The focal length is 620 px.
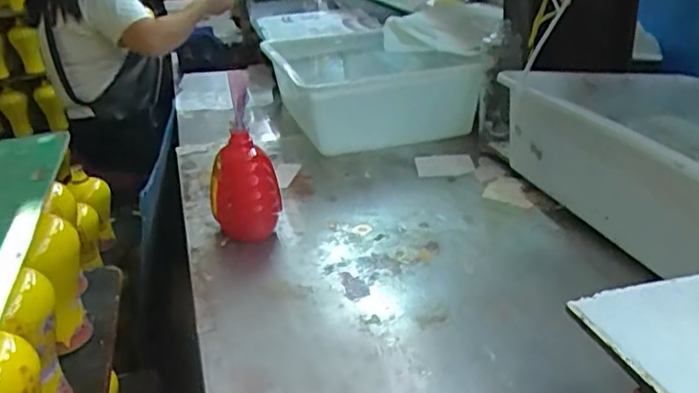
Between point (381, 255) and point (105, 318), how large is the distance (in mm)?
372

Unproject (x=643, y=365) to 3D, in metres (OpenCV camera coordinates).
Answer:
(0.207, 0.120, 0.438)

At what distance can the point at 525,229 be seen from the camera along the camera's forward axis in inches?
34.27

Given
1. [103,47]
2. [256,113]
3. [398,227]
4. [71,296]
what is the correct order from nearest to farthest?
[71,296], [398,227], [103,47], [256,113]

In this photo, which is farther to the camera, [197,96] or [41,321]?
[197,96]

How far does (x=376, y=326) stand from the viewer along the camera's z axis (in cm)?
69.3

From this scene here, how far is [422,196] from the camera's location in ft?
3.196

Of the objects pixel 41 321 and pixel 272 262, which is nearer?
pixel 41 321

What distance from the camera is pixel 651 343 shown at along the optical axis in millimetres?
455

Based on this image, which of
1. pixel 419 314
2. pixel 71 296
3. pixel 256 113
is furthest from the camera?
pixel 256 113

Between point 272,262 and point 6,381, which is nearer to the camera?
point 6,381

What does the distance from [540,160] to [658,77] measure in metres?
0.308

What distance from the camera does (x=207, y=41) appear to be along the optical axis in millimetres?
1343

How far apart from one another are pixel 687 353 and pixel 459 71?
0.728 metres

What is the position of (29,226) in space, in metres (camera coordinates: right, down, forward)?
(-0.312, 0.029, 0.603)

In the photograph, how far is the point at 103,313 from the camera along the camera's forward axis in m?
0.818

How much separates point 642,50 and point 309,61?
681 mm

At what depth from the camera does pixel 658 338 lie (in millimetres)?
458

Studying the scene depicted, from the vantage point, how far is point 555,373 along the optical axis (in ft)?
1.985

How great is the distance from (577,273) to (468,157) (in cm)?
39.6

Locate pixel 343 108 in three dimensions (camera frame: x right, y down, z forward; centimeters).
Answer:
(-1.0, -15.4, 108.7)

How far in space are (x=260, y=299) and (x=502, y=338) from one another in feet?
0.947

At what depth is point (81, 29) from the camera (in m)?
1.162
